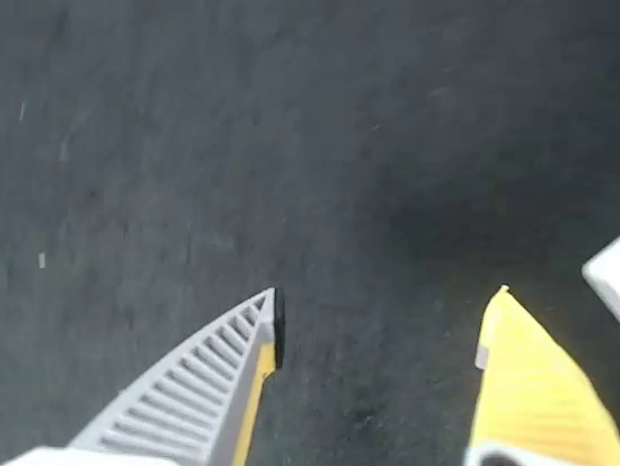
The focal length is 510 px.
What's the distance to pixel (561, 154) from the camera position?
The depth is 0.17 meters.

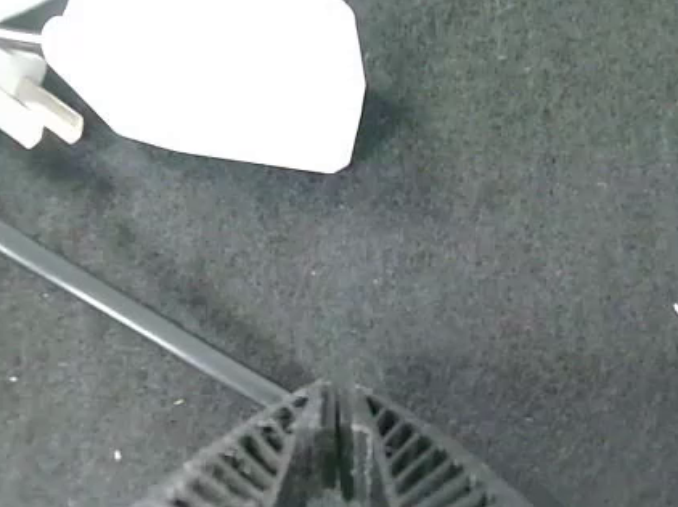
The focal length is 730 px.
What's the distance to pixel (455, 482) from the camera position?
The depth is 0.10 meters.

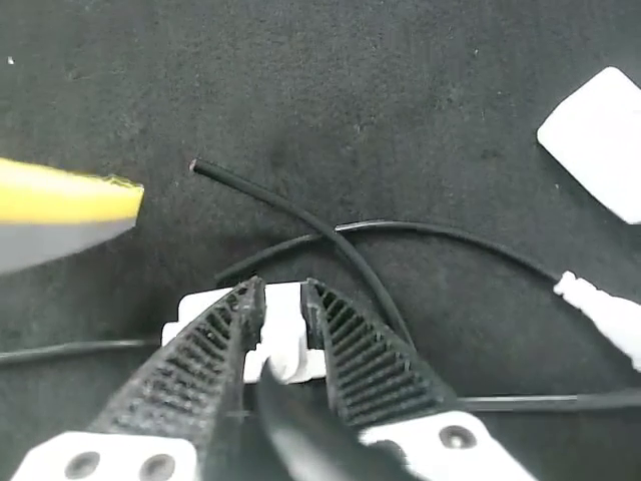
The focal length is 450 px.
What's the distance to pixel (357, 52) from the camera position?
The depth is 0.19 meters.

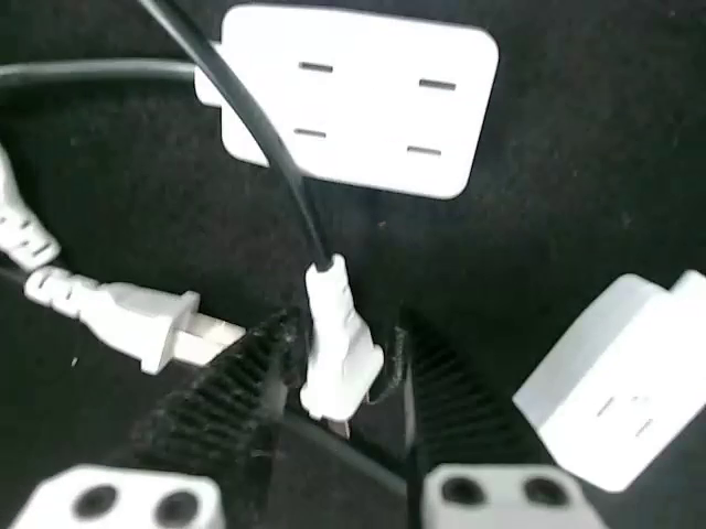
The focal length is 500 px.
What's the distance to pixel (327, 294) from the camera position?
The depth is 0.12 meters.

